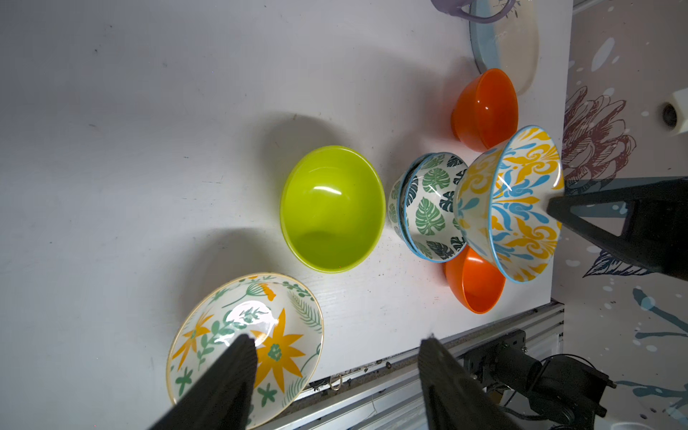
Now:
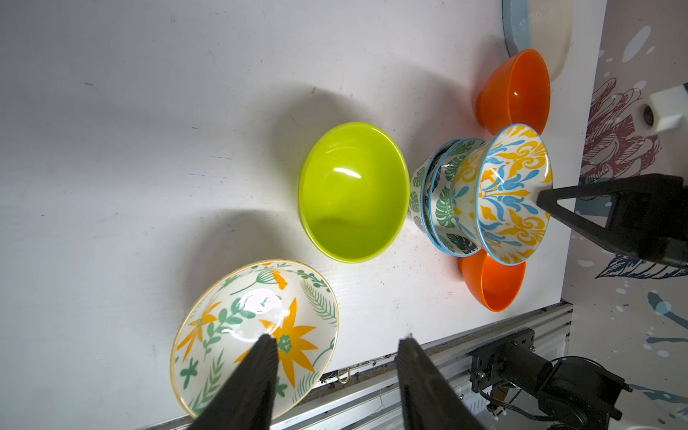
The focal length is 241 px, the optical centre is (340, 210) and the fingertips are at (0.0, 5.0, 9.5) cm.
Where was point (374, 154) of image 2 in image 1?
[352, 172]
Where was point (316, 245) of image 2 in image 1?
[298, 257]
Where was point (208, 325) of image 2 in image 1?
[201, 337]
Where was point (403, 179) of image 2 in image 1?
[379, 193]
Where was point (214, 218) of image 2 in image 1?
[206, 237]
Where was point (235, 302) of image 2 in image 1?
[227, 314]
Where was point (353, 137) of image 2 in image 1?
[331, 158]
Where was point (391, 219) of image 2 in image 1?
[370, 230]
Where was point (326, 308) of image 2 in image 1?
[311, 316]
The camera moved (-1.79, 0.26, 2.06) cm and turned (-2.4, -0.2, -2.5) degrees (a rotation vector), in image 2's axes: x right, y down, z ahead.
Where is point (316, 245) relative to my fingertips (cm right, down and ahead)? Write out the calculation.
In image 1: (298, 257)
Lens distortion: small
Corrected for the turn = (298, 257) rotated by (2.4, 0.2, 2.5) degrees = (297, 245)
Shift in x = 297 - 316 = -19 px
Pixels from centre = 297 - 340 = -43 px
Depth = (focal length * move right - pixels from centre * move ahead) / shift = (241 * (-1.79) - (-43) * 2.06) / (-19) = (-431.39 - (-88.58)) / (-19) = -342.81 / (-19) = 18.0 cm
Right of the camera ~ -1.8 cm
Down from the camera ~ 2.4 cm
From the fingertips = (right, down, depth) - fingertips = (-1.8, 2.4, 18.0) - (0.0, 5.0, 9.5) = (-1.8, -2.6, 8.5) cm
Between the fingers? no
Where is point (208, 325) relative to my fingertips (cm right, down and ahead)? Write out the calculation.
In image 1: (201, 337)
Lens distortion: small
Corrected for the turn = (201, 337) rotated by (2.4, 0.2, 2.5) degrees = (200, 318)
Shift in x = 200 - 208 = -8 px, too small to triangulate
Estimated depth ~ 19.3 cm
Right of the camera ~ -10.6 cm
Down from the camera ~ 8.6 cm
From the fingertips = (right, down, depth) - fingertips = (-10.6, 8.6, 19.3) - (0.0, 5.0, 9.5) = (-10.6, 3.6, 9.8) cm
Between the fingers? no
